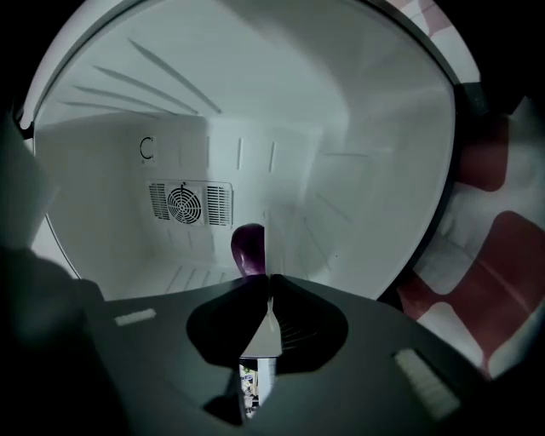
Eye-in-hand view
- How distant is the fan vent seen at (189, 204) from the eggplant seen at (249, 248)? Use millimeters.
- 223 millimeters
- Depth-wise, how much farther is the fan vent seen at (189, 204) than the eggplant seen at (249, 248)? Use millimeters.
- 139 millimeters
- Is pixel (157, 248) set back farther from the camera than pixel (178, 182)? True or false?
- True
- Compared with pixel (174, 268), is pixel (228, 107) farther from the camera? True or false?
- False
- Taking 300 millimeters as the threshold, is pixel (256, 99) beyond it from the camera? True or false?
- False
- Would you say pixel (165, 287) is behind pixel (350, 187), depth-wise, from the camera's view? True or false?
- True
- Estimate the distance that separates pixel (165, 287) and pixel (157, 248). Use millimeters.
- 122 millimeters
